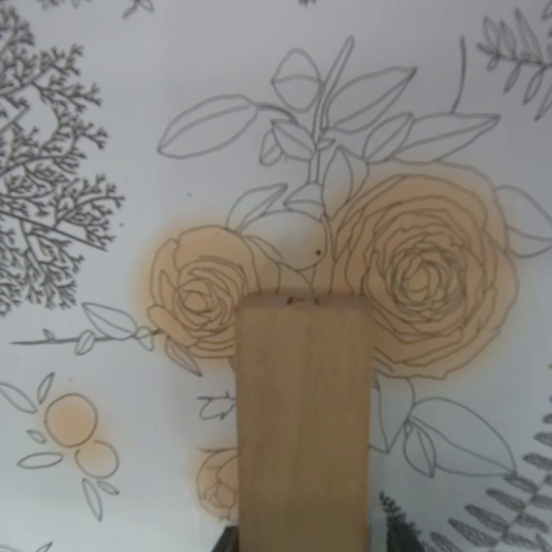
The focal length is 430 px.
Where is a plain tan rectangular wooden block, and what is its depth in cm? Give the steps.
Location: (302, 339)
Endpoints: (240, 489), (366, 489)
Span in pixels = 366 − 240 = 126 px
Real span ≈ 2.4 cm
Depth = focal length × real span / span in pixels = 430 × 2.4 / 126 = 8.2 cm
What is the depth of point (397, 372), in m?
0.091
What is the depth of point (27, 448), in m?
0.099
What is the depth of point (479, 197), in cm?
8.4
